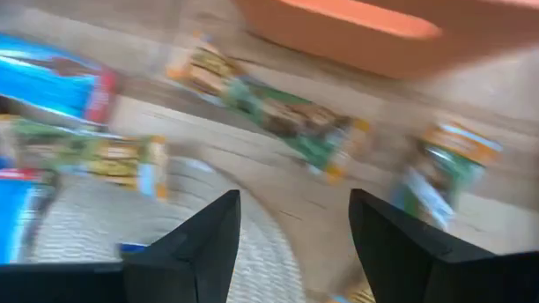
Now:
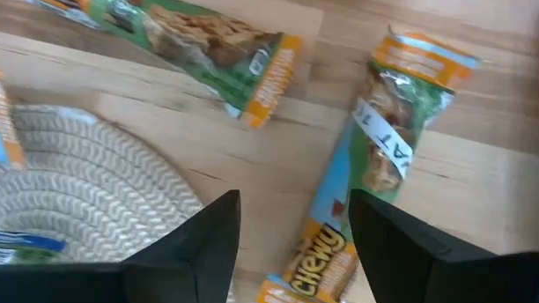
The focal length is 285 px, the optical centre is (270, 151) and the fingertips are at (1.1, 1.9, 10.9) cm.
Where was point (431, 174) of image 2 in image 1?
[467, 227]
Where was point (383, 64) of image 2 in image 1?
[429, 143]
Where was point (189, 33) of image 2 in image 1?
[292, 117]
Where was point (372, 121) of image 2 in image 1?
[418, 183]
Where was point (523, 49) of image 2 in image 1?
[536, 133]
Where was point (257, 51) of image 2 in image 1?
[336, 129]
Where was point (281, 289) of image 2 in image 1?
out of view
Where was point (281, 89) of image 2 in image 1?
[350, 156]
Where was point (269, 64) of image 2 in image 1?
[344, 139]
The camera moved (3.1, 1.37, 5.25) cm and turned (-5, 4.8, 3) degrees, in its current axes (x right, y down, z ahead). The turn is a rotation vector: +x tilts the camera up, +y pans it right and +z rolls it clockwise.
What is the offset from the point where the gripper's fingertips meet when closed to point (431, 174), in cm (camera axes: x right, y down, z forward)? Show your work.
Same point in image 1: (467, 227)
Lens distortion: small
Corrected for the turn = (467, 227) rotated by (5, -4.8, -3) degrees = (433, 189)
Parallax in y = 189 − 174 = 15 px
Pixels from centre = 189 − 151 = 38 px
Depth = (focal length × move down − pixels from centre × move ahead) / parallax = (285 × 1.37 − 38 × 5.25) / 15 = (390.45 − 199.5) / 15 = 190.95 / 15 = 12.7 cm
Right of the camera = (x − centre x) × depth / focal length = (431 − 270) × 12.7 / 285 = 7.2 cm
Down from the camera = (y − centre y) × depth / focal length = (174 − 151) × 12.7 / 285 = 1.0 cm
From the fingertips = (right, down, depth) − fingertips = (7.2, 1.0, 12.7) − (1.1, 1.9, 10.9) = (6.1, -0.9, 1.8) cm
Would the fingertips close on that exact spot? no
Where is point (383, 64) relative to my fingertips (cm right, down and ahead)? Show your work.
Same point in image 1: (429, 143)
Lens distortion: small
Corrected for the turn = (429, 143) rotated by (5, -4.8, -3) degrees = (399, 111)
Parallax in y = 111 − 64 = 47 px
Pixels from centre = 111 − 151 = -40 px
Depth = (focal length × move down − pixels from centre × move ahead) / parallax = (285 × 1.37 − (-40) × 5.25) / 47 = (390.45 − (-210)) / 47 = 600.45 / 47 = 12.8 cm
Right of the camera = (x − centre x) × depth / focal length = (383 − 270) × 12.8 / 285 = 5.1 cm
Down from the camera = (y − centre y) × depth / focal length = (64 − 151) × 12.8 / 285 = -3.9 cm
From the fingertips = (right, down, depth) − fingertips = (5.1, -3.9, 12.8) − (1.1, 1.9, 10.9) = (4.0, -5.8, 1.9) cm
Would the fingertips close on that exact spot? no
